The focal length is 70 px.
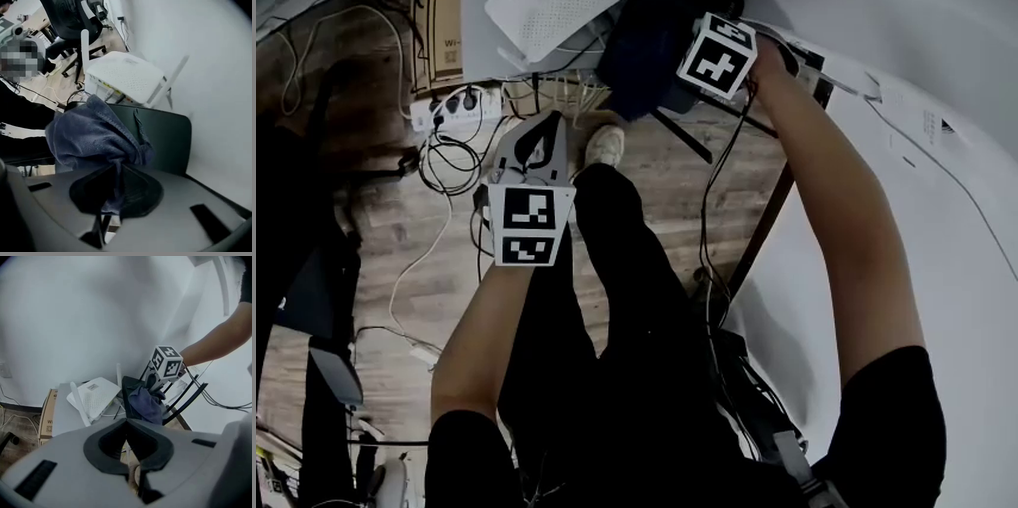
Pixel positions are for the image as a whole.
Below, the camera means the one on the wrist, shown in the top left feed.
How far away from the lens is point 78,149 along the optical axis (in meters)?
0.101

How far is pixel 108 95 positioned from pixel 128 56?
0.131 m

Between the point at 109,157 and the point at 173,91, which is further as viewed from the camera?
the point at 173,91

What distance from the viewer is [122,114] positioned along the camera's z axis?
12.2 cm

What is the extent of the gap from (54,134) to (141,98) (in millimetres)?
182

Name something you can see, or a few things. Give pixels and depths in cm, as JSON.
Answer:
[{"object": "bunched blue terry cloth", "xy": [92, 136], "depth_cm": 10.5}, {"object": "dark flat panel", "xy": [166, 132], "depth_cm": 12.2}]

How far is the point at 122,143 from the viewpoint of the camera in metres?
0.108

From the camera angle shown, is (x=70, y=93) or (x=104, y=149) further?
(x=70, y=93)

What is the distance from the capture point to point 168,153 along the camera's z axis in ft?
0.382

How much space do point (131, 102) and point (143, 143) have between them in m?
0.089

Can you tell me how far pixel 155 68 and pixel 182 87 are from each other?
0.088 meters

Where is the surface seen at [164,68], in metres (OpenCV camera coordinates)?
(0.139, -0.199, 0.208)

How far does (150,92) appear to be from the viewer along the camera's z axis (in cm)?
14.5

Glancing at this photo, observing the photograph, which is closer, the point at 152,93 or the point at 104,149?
the point at 104,149

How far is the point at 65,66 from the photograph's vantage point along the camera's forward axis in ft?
2.508

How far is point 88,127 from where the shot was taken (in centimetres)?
10.5

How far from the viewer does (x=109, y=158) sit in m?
0.103

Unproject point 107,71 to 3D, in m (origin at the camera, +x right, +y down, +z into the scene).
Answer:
(-0.043, -0.132, 0.150)
